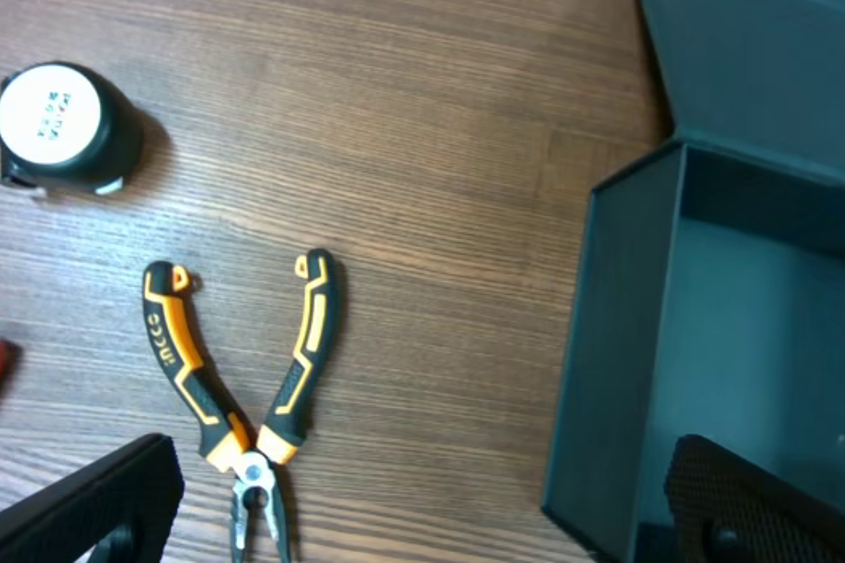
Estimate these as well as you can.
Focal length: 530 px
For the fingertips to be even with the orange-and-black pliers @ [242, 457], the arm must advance 11 centimetres.
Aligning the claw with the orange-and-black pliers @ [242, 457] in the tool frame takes 8 centimetres to the left and 11 centimetres down.
